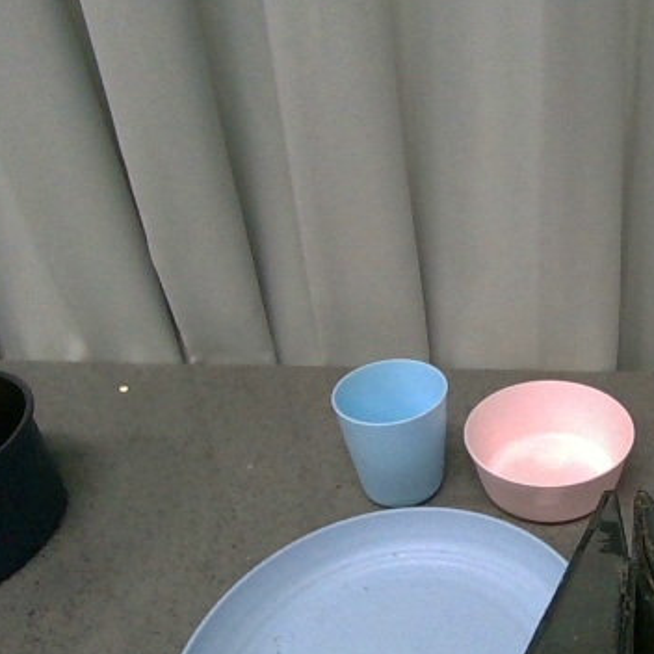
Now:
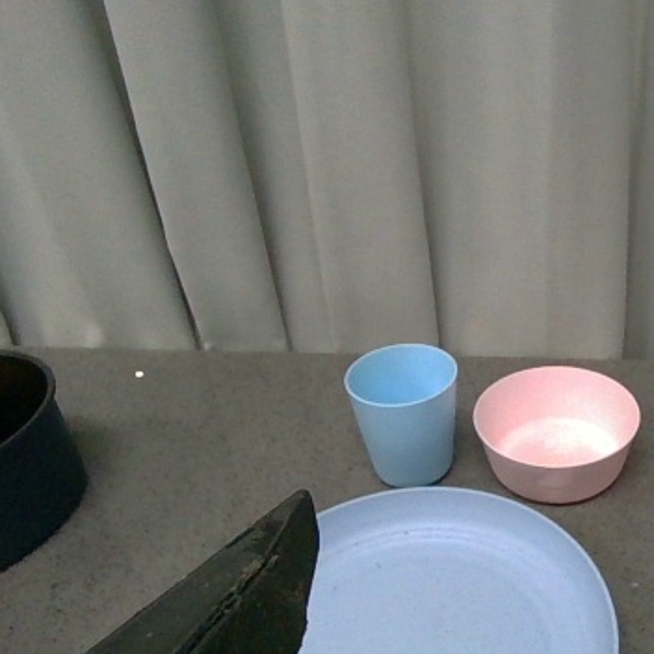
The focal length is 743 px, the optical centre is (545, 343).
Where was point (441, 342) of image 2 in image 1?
[431, 354]
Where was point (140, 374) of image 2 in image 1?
[124, 389]
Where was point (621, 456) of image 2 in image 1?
[615, 473]
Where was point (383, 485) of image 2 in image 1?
[372, 505]
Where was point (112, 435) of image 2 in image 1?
[94, 453]
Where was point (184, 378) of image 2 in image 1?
[169, 392]
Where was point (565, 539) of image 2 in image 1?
[558, 561]
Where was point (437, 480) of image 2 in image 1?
[427, 499]
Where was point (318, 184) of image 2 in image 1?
[305, 195]
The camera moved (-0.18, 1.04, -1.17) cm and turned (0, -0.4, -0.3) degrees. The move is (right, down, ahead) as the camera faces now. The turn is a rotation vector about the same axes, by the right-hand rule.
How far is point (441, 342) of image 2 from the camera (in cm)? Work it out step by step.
Same point in image 1: (431, 354)
Lens distortion: small
Without the rotation = (431, 354) rotated by (0, 0.4, 0.3) degrees = (436, 353)
Shift in y = 353 - 342 = 11 px
Pixels from centre = 353 - 343 = 10 px
Depth = (focal length * move down - pixels from centre * move ahead) / shift = (743 * 1.04 - 10 * (-1.17)) / 11 = (772.72 - (-11.7)) / 11 = 784.42 / 11 = 71.3 cm
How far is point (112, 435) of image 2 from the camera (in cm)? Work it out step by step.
Same point in image 1: (94, 453)
Lens distortion: small
Without the rotation = (94, 453) rotated by (0, 0.4, 0.3) degrees = (101, 450)
Shift in y = 450 - 435 = 15 px
Pixels from centre = 450 - 343 = 107 px
Depth = (focal length * move down - pixels from centre * move ahead) / shift = (743 * 1.04 - 107 * (-1.17)) / 15 = (772.72 - (-125.19)) / 15 = 897.91 / 15 = 59.9 cm
